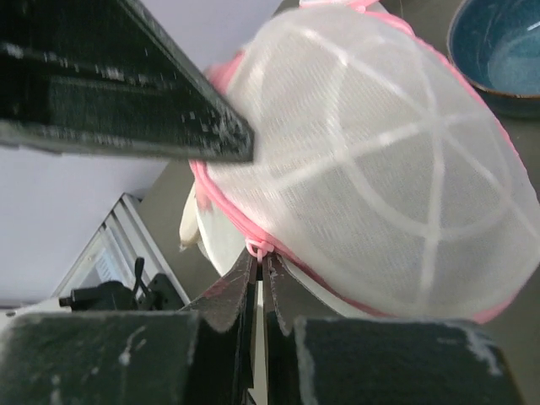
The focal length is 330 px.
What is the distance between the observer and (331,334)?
0.033 metres

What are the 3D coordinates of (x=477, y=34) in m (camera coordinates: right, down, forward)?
(0.192, -0.158, 0.302)

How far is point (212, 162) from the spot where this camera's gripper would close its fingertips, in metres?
0.051

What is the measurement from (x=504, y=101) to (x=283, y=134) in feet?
0.766

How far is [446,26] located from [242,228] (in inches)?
14.87

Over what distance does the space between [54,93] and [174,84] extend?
36 mm

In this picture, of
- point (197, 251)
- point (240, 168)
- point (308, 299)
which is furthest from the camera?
point (197, 251)

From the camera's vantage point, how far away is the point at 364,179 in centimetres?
12.1

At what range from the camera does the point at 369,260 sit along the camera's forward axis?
120 millimetres

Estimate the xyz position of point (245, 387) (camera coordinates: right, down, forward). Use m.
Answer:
(-0.005, 0.035, 0.063)

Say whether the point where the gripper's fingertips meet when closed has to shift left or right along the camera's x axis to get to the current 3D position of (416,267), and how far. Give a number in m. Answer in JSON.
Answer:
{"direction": "right", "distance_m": 0.058}

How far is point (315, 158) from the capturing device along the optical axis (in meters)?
0.119

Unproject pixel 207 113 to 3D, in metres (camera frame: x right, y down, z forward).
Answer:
(-0.022, -0.031, 0.113)

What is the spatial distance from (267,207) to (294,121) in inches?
1.31

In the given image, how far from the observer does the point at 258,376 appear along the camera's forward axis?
105mm

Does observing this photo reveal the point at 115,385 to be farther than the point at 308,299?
No

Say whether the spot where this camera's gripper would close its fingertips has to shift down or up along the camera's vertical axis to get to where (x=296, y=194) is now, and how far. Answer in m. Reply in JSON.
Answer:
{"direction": "up", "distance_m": 0.024}

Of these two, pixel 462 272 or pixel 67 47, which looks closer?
pixel 67 47

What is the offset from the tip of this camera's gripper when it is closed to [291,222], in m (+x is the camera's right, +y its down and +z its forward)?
(0.011, -0.014, -0.032)

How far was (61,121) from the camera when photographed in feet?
0.333

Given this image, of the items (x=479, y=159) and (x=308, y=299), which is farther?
(x=479, y=159)

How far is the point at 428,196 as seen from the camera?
124 millimetres

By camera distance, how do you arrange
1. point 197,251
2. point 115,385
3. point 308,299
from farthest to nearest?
1. point 197,251
2. point 308,299
3. point 115,385

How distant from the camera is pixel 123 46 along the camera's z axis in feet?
0.346

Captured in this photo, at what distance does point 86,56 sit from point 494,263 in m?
0.165

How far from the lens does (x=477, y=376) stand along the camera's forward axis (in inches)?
1.19

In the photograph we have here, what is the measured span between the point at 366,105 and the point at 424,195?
1.58 inches
